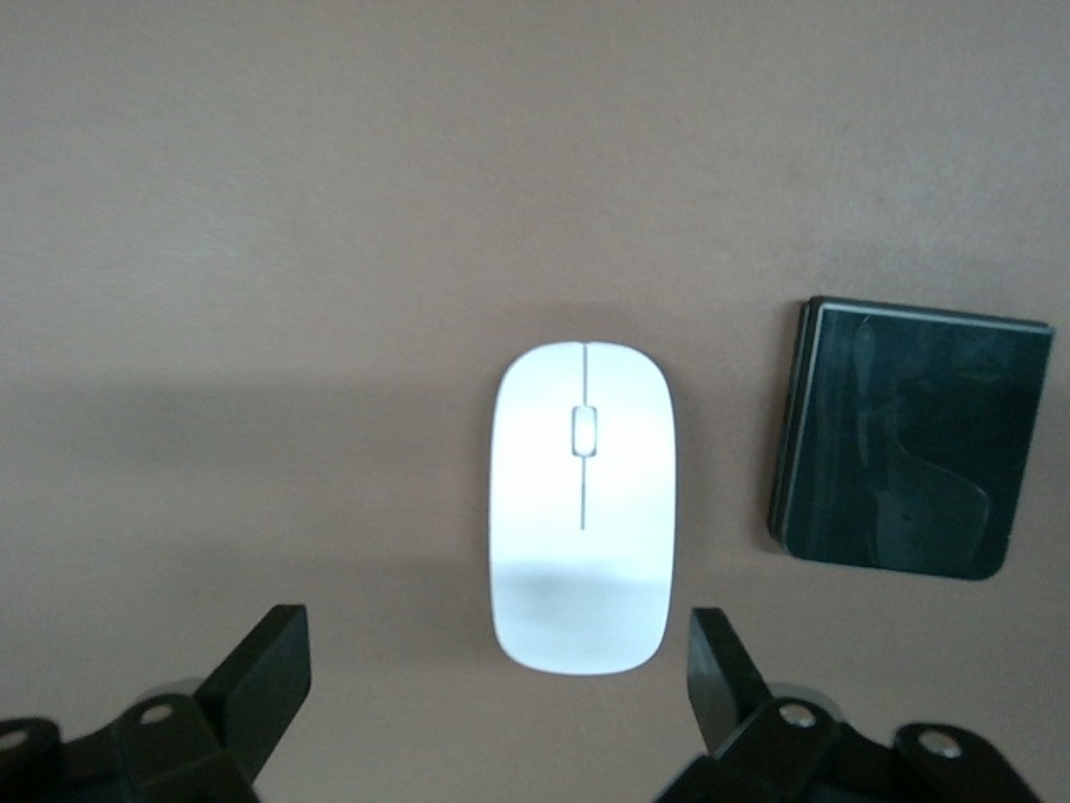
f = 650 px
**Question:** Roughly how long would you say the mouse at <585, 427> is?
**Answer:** 10.8 cm

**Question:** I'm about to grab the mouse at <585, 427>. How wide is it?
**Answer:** 5.7 cm

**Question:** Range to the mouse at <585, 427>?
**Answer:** 19.8 cm

